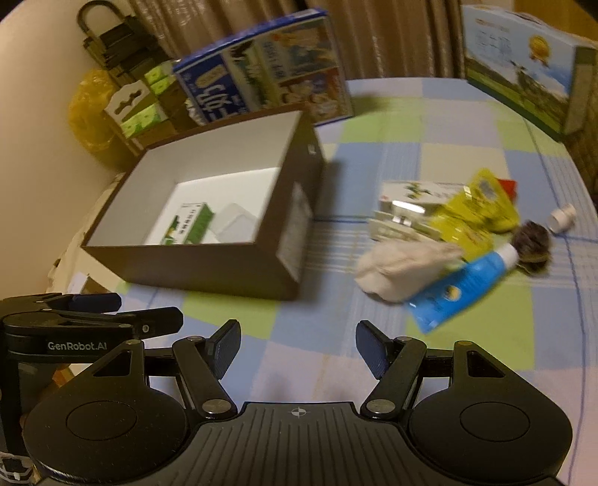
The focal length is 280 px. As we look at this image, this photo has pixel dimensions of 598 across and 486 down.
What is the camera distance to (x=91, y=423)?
0.134 ft

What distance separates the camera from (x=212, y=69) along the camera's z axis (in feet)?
1.257

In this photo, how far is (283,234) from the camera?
28.6 centimetres

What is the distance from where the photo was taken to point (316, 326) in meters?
0.300

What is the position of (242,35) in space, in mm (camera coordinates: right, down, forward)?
(-93, -373, 351)

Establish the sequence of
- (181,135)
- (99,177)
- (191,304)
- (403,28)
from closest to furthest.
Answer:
(191,304)
(181,135)
(403,28)
(99,177)

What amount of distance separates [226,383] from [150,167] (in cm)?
43.6

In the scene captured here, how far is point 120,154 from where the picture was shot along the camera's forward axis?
4.476 feet

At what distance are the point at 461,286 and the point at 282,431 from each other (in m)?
0.274

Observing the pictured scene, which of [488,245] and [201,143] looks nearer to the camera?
[488,245]

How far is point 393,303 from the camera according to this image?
0.286m

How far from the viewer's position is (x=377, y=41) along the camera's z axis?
1081 mm

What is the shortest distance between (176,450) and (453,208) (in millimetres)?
340

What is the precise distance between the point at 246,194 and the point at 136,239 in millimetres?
231

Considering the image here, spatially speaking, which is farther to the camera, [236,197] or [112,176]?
[112,176]

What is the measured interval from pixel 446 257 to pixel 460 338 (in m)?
0.087

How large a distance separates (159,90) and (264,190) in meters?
1.328

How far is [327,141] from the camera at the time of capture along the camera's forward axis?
47.4cm

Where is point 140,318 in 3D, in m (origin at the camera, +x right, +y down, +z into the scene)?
(-0.098, 0.038, 0.153)

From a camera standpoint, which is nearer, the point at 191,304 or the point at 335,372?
the point at 335,372

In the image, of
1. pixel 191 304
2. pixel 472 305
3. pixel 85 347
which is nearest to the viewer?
pixel 85 347

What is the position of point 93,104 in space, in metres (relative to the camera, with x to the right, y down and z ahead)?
(-1.107, -0.837, 1.043)

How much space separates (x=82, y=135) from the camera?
1144 mm
